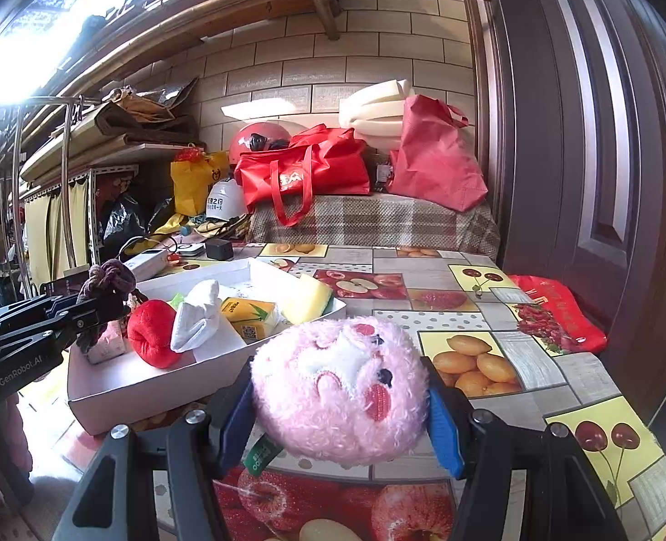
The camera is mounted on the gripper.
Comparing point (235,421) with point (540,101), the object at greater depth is point (540,101).
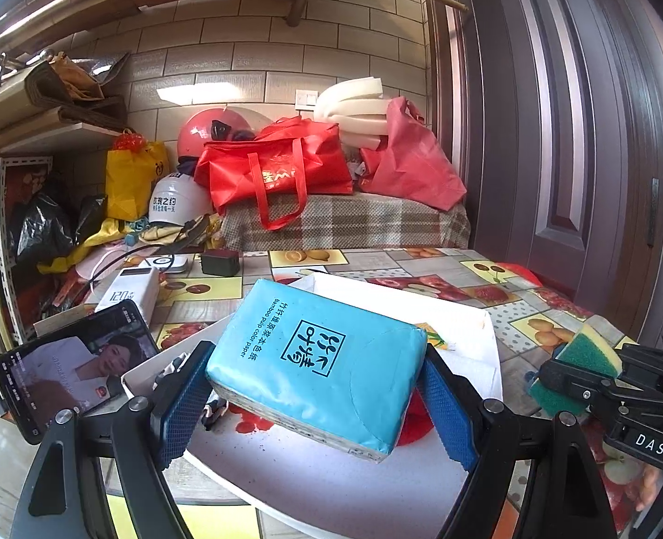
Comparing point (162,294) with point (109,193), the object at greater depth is point (109,193).
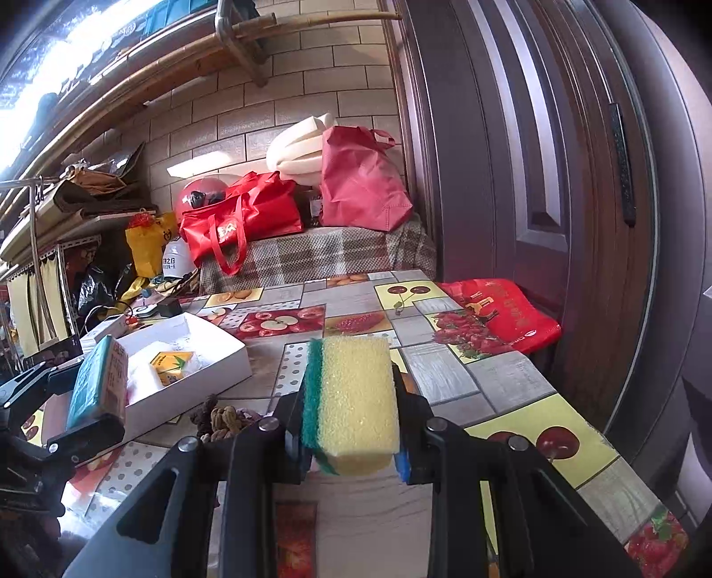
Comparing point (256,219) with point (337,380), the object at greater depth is point (256,219).
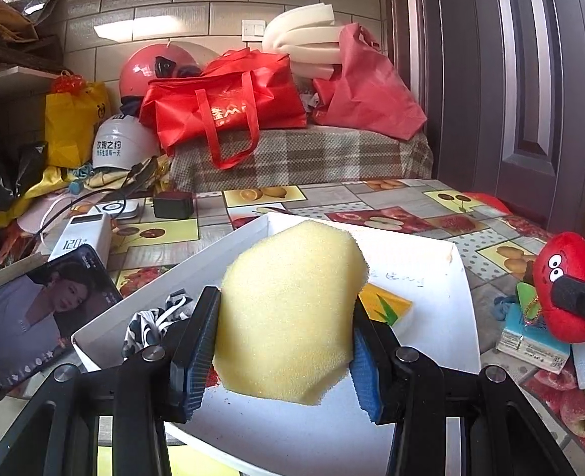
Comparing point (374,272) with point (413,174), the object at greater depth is point (413,174).
